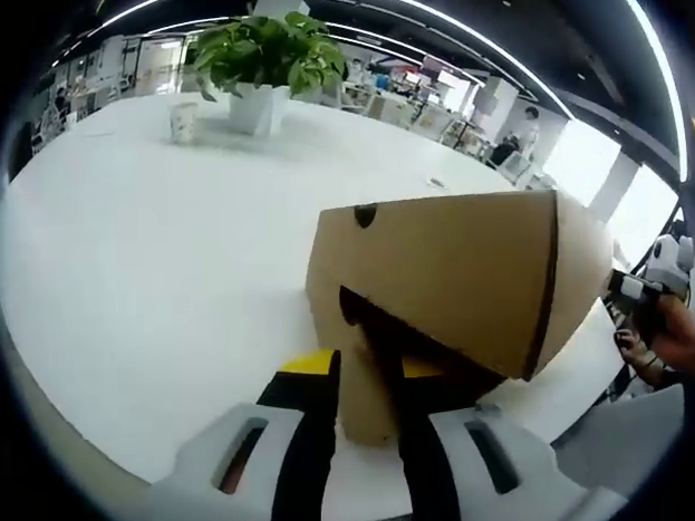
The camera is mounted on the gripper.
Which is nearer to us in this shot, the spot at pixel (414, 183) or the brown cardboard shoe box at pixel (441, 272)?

The brown cardboard shoe box at pixel (441, 272)

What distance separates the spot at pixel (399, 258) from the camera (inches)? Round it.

4 in

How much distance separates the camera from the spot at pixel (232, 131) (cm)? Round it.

46 cm

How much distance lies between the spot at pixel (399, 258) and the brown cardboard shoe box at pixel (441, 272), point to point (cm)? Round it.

2 cm

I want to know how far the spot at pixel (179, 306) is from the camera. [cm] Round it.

17 cm

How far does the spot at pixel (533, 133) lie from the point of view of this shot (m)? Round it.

2.26 m

